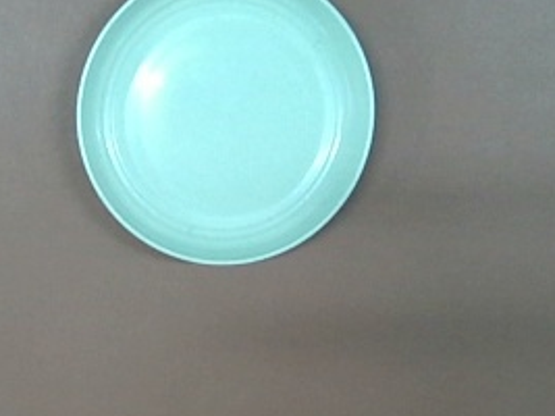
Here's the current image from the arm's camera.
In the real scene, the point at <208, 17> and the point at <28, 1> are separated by twelve centimetres, point to point.
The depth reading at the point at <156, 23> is fifty-five centimetres.
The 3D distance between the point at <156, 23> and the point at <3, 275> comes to twenty-one centimetres.
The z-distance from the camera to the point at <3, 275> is fifty-seven centimetres.
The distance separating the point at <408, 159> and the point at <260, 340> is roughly seventeen centimetres.
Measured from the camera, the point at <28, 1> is fifty-five centimetres away.
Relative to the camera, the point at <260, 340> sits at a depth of sixty centimetres.
